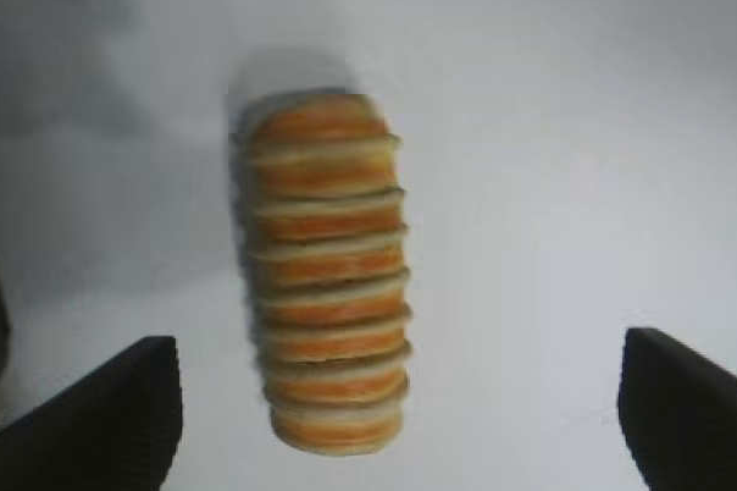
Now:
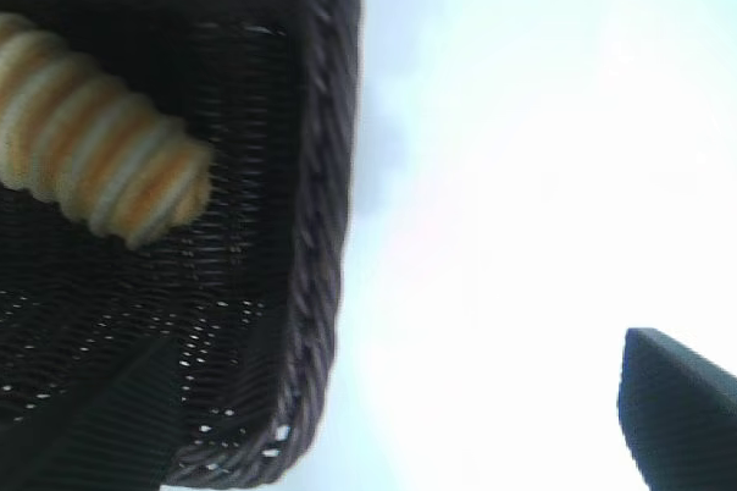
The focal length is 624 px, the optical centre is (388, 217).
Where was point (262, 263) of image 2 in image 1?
out of view
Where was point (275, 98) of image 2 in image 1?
out of view
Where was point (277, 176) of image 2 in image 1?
out of view
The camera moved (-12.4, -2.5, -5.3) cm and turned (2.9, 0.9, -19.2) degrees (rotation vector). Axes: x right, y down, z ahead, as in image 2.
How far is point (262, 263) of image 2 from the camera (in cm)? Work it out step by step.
Same point in image 1: out of view, so can't triangulate
Depth by eye: about 26.7 cm
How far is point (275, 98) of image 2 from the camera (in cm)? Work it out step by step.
Same point in image 1: out of view, so can't triangulate
Depth by eye: about 26.4 cm
